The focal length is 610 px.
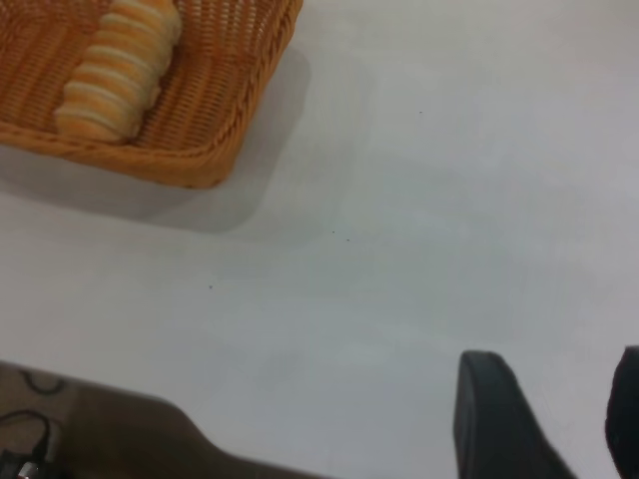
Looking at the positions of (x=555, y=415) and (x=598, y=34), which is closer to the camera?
(x=555, y=415)

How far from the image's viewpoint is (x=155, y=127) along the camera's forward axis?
506 millimetres

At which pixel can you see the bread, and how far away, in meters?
(120,64), 0.468 meters

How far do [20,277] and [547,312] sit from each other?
15.50 inches

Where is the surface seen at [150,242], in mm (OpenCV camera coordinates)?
(-128, -1, 476)

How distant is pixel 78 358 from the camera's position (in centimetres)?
43.7

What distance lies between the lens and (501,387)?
0.350ft

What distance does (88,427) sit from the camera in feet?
4.31

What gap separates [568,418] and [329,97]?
12.50 inches

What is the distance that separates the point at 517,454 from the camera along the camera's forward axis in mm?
88

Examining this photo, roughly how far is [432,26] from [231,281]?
12.18 inches

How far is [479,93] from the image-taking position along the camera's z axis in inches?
21.03

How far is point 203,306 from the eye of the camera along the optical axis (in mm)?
452

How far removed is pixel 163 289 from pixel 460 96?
0.988ft

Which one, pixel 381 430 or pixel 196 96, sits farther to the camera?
pixel 196 96

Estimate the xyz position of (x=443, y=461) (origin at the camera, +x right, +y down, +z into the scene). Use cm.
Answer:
(8.5, 14.3, 40.2)

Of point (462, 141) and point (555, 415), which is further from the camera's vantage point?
point (462, 141)

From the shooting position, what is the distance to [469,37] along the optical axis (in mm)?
562
